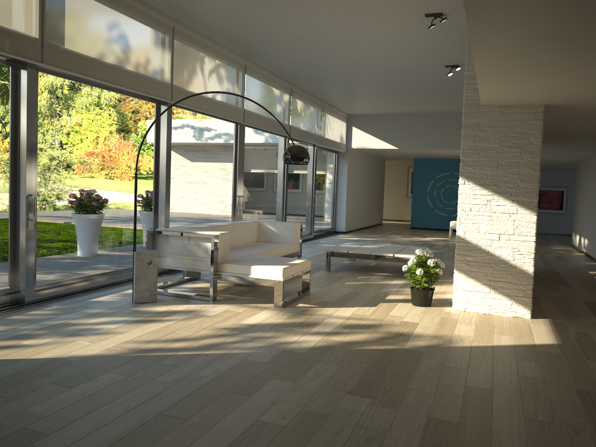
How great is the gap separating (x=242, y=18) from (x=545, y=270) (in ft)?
19.0

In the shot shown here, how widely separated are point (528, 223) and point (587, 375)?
1732 mm

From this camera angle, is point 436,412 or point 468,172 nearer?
point 436,412

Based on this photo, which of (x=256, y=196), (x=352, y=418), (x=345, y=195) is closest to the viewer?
(x=352, y=418)

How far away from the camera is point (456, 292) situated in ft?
16.3

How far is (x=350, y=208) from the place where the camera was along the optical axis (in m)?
13.7

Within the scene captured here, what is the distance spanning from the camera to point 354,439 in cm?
231

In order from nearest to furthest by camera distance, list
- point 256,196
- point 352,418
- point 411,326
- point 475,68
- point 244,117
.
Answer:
point 352,418, point 475,68, point 411,326, point 244,117, point 256,196

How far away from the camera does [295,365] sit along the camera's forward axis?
3.26m

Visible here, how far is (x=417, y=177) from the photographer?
1600 cm

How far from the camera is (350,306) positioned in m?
4.97

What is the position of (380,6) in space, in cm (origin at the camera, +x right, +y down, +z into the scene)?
(87, -220, 541)

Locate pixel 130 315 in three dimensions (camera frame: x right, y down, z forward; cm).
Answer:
(-141, 83, 433)

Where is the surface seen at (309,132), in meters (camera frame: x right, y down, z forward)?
(0.25, -1.74, 10.65)

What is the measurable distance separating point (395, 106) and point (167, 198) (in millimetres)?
6945

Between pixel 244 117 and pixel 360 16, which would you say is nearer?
pixel 360 16

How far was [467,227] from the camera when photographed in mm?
4897

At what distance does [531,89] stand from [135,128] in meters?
4.06

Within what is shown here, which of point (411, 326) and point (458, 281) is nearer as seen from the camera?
point (411, 326)

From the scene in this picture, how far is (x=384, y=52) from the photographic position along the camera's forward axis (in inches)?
282

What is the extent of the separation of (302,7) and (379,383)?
4097mm

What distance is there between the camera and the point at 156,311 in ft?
14.7

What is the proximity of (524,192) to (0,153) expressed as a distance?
4.59 metres
